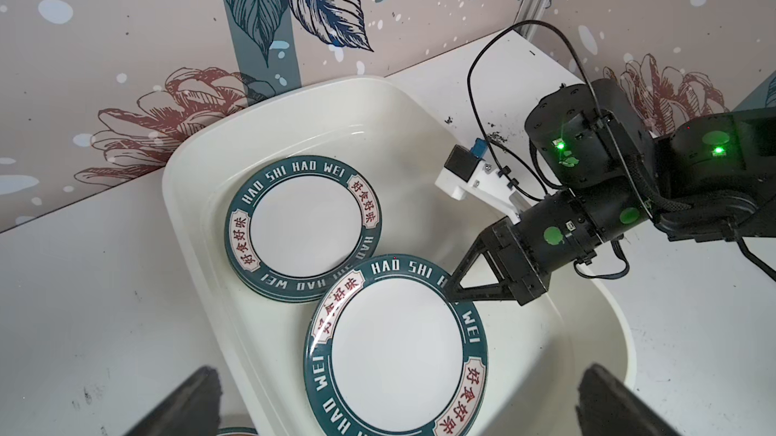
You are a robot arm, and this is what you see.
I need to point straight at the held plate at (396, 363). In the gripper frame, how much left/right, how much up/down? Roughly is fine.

left by 2 millimetres and down by 251 millimetres

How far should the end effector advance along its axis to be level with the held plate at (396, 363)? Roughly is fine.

195 millimetres

